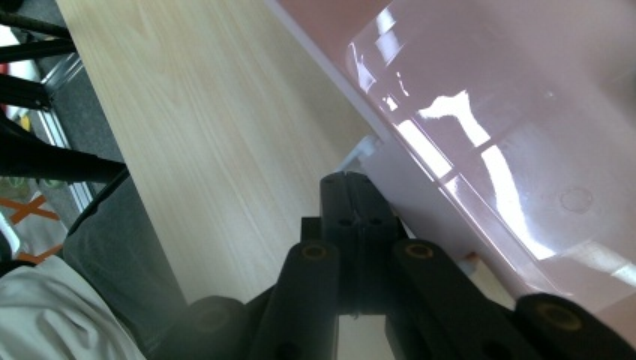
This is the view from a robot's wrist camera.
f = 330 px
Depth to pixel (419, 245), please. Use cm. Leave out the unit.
7.5
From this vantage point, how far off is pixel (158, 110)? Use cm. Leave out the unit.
26.3
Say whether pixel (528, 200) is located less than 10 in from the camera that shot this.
yes
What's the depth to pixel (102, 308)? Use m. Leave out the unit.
0.356
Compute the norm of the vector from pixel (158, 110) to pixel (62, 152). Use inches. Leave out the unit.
11.1
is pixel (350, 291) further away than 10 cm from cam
no
